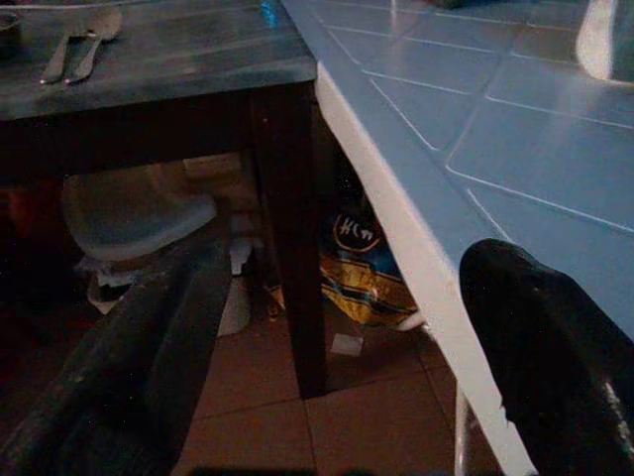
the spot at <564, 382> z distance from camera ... 6 centimetres
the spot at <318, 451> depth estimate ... 80 centimetres
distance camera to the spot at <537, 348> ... 7 centimetres
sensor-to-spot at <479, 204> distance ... 22 centimetres
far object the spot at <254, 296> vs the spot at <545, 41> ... The spot at <254, 296>
